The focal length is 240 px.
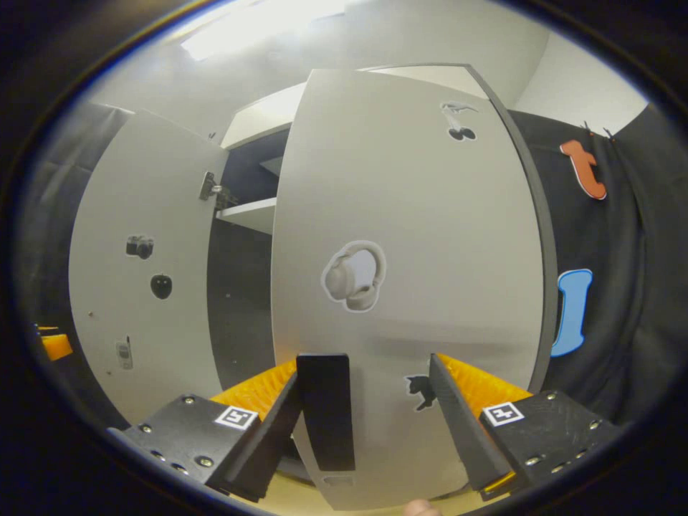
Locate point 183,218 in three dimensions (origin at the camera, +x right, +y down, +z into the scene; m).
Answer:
(-0.255, -0.071, 0.294)

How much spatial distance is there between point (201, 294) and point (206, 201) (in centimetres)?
18.0

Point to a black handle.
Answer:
(326, 409)

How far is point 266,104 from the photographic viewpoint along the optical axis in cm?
35.7

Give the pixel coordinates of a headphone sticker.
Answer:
(355, 276)

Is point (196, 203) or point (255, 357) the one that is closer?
point (196, 203)

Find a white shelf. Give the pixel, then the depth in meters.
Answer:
(250, 213), 0.382 meters

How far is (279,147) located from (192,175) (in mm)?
179

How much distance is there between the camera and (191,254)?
312 millimetres

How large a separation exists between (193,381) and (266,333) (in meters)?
0.25

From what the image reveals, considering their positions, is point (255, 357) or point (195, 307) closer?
point (195, 307)

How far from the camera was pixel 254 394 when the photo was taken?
0.09 meters

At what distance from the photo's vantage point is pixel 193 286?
0.31 metres

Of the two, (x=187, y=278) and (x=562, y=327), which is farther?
(x=562, y=327)

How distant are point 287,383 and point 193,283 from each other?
29.3 cm

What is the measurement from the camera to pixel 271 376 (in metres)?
0.11

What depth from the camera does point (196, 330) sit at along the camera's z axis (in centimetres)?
30.0

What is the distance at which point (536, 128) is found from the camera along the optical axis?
0.45m

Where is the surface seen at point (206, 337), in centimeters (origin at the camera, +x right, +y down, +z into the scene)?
(-23.7, 14.8, 31.7)

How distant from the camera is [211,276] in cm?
35.9
